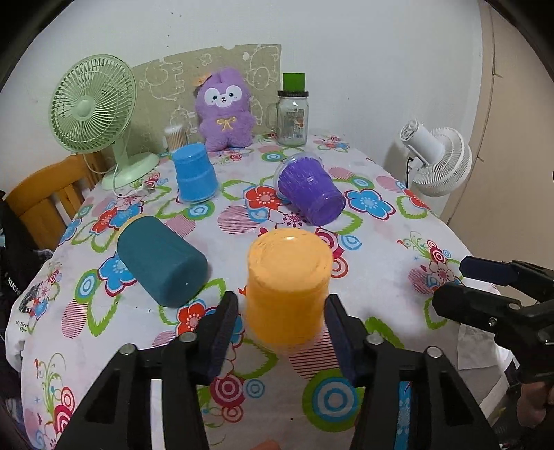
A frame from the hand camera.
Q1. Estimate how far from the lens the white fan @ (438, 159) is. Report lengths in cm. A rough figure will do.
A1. 54 cm

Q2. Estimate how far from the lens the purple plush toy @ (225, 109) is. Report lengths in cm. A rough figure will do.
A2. 41 cm

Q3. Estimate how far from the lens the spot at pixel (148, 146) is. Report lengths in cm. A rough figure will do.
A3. 49 cm

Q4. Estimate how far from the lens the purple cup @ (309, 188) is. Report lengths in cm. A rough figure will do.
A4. 25 cm

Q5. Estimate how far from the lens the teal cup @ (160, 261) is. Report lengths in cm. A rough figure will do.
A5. 16 cm

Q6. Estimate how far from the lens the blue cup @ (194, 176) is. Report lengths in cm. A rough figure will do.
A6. 28 cm

